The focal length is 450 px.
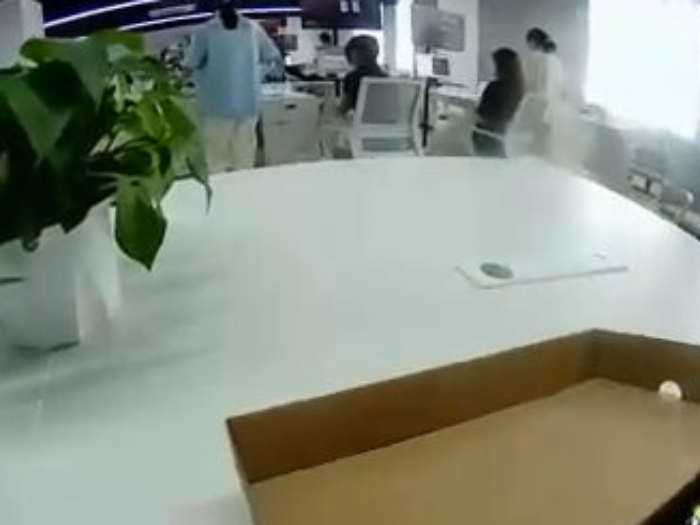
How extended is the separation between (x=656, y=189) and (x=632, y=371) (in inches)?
163.40

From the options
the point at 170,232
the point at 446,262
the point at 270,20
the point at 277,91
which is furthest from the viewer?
the point at 270,20

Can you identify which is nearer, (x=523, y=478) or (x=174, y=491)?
(x=523, y=478)

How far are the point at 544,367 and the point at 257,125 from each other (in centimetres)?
280.7

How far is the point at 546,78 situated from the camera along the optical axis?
3.09 metres

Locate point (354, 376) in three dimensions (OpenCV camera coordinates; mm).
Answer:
(4, 89, 348)

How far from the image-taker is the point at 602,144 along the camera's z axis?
3.97 metres

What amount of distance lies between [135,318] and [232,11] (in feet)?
7.88

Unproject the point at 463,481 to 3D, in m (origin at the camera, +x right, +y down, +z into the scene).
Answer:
(0.060, 0.105, 0.201)

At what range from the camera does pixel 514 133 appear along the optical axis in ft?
9.88

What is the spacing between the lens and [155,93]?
388mm

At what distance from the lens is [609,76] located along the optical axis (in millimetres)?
3942

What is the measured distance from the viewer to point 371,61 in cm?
255.4

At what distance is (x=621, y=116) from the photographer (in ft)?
12.70

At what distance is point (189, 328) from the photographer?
0.40 meters

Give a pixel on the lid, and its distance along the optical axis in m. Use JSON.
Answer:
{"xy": [501, 502], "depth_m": 0.177}

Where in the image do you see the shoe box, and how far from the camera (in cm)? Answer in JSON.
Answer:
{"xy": [439, 423], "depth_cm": 27.5}

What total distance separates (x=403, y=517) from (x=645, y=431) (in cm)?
16.1

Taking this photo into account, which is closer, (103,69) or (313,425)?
(313,425)
